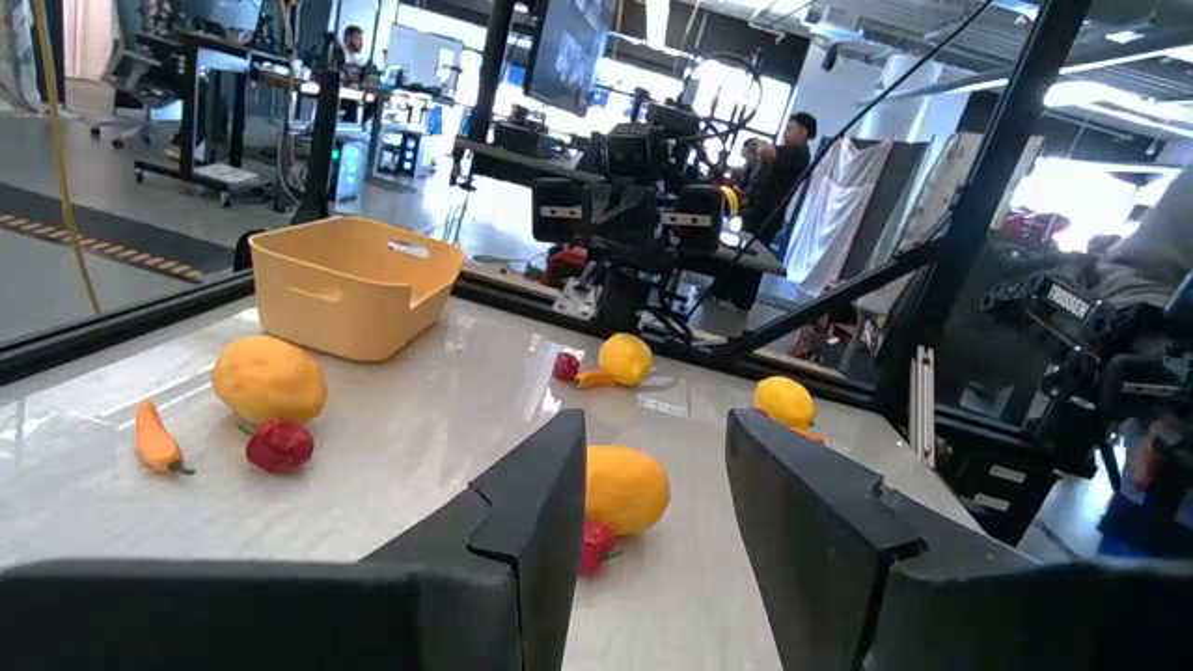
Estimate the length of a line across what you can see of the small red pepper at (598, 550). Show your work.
Real size: about 2.8 cm
Edge pixels: (596, 572), (601, 524)
Apparent size = sqrt((601 - 596)^2 + (572 - 524)^2) = 48 px
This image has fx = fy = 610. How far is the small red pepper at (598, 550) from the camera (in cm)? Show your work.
Distance from the camera = focal length * real size / apparent size = 610 * 2.8 / 48 = 35.6 cm
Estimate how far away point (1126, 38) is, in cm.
382.2
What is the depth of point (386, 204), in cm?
423.8
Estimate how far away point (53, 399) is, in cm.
36.7
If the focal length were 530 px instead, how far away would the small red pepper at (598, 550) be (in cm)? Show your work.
Distance from the camera = focal length * real size / apparent size = 530 * 2.8 / 48 = 30.9 cm
